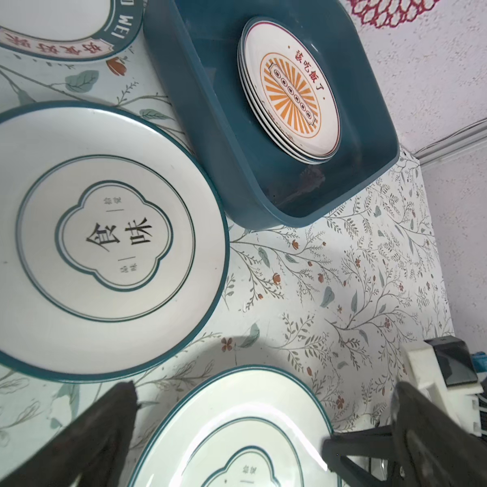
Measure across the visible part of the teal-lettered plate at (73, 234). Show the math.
True size ≈ 17.1 cm
Edges: (73, 102), (73, 380)
Size in pixels = 380 - 102 = 278 px
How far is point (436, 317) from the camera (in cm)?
56.8
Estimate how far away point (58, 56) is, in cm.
19.5
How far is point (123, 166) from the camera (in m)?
0.217
